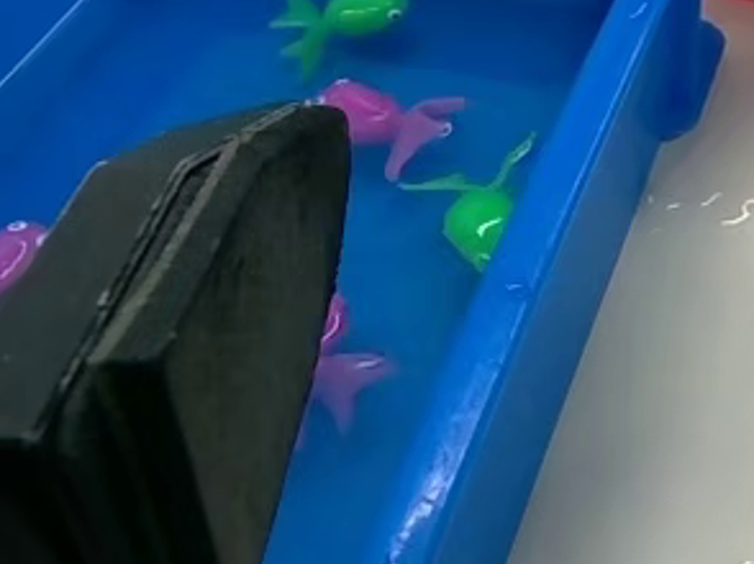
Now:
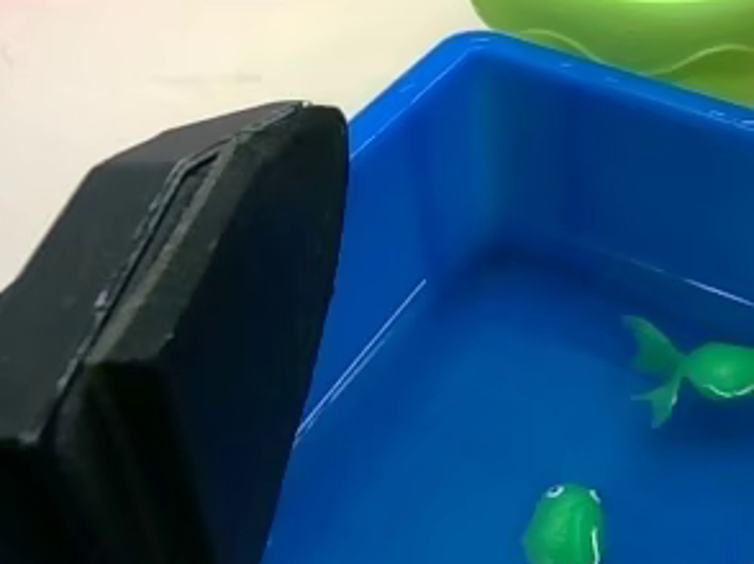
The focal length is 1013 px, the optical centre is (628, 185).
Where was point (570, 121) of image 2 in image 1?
out of view
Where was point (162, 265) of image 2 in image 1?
on the gripper
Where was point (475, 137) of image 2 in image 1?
out of view
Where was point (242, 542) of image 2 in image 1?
on the gripper
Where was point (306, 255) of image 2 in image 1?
on the gripper
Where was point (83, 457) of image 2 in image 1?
on the gripper
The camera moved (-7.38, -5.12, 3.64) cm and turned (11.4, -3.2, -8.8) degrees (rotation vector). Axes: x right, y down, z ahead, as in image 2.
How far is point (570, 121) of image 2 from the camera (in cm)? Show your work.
In image 1: out of view, so can't triangulate
Estimated depth ≈ 26.9 cm
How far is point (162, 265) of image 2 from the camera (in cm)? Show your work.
In image 1: it moves with the camera, so can't triangulate
Estimated depth ≈ 6.3 cm
